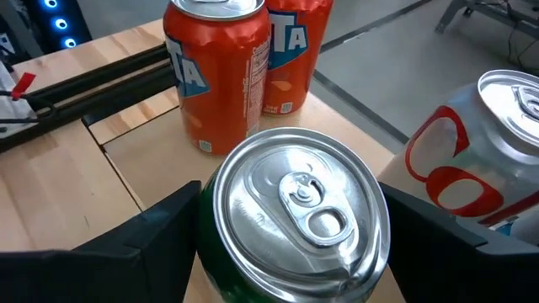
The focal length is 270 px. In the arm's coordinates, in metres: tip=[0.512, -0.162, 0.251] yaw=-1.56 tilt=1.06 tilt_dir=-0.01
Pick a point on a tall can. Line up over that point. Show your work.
Tall can: pixel (217, 30)
Where the gripper would land: (294, 195)
Offset right in the picture ≈ -0.039 m
Offset up in the picture ≈ 0.085 m
Picture right, in the arm's axes = (cos(yaw), sin(yaw)) = (cos(-1.56), sin(-1.56)) = (0.011, -1.000)
Picture up, in the arm's axes = (-sin(yaw), cos(yaw)) = (1.000, 0.011)
Move = offset right × picture right + offset up × picture up = -0.039 × (0.011, -1.000) + 0.085 × (1.000, 0.011) = (0.085, 0.040) m
Target = tip + move = (0.512, -0.162) + (0.085, 0.040) = (0.597, -0.122) m
Distance to move = √(0.085² + 0.040²) = 0.094 m
Already lined up (within 0.02 m)? 0.094 ≥ 0.02, so no
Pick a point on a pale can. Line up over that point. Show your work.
Pale can: pixel (465, 167)
Where the gripper would land: (294, 195)
Offset right in the picture ≈ 0.080 m
Offset up in the picture ≈ 0.018 m
Picture right, in the arm's axes = (cos(yaw), sin(yaw)) = (cos(-1.56), sin(-1.56)) = (0.011, -1.000)
Picture up, in the arm's axes = (-sin(yaw), cos(yaw)) = (1.000, 0.011)
Move = offset right × picture right + offset up × picture up = 0.080 × (0.011, -1.000) + 0.018 × (1.000, 0.011) = (0.019, -0.080) m
Target = tip + move = (0.512, -0.162) + (0.019, -0.080) = (0.531, -0.242) m
Distance to move = √(0.019² + (-0.080)²) = 0.082 m
Already lined up (within 0.02 m)? 0.082 ≥ 0.02, so no
